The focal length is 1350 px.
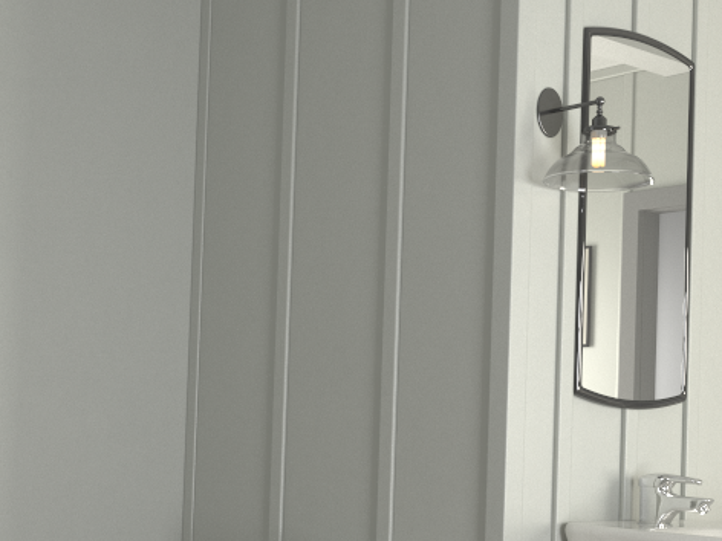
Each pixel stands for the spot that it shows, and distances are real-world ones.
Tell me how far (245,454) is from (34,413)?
0.57 meters

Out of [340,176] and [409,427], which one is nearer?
[409,427]

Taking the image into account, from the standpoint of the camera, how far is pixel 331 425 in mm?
3362

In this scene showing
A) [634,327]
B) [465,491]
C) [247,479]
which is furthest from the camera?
[247,479]

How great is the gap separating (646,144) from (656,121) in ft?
0.24

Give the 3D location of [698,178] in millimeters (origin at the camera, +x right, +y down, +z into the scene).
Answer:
(821, -221, 3469)

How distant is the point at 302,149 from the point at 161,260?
54 centimetres

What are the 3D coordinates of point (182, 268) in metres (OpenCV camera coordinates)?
(-0.51, -0.01, 3.83)

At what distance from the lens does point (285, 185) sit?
358 centimetres

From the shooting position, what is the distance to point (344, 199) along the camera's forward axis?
3.41 meters

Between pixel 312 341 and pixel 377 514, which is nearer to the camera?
pixel 377 514

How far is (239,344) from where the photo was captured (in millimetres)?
3666

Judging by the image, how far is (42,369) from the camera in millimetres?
3492

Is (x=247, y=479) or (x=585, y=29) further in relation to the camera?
(x=247, y=479)

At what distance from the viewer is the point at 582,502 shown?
3.11m

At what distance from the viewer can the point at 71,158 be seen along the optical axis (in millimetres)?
3602

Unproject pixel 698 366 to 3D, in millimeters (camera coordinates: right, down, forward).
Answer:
(822, 239, 3428)

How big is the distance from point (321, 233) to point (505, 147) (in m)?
0.62

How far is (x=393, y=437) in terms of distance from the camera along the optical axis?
3190 millimetres

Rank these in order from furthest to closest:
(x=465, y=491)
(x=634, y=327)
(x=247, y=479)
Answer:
(x=247, y=479) > (x=634, y=327) > (x=465, y=491)

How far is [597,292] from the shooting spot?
317cm

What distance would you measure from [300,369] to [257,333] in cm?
21

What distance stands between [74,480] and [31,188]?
78 cm
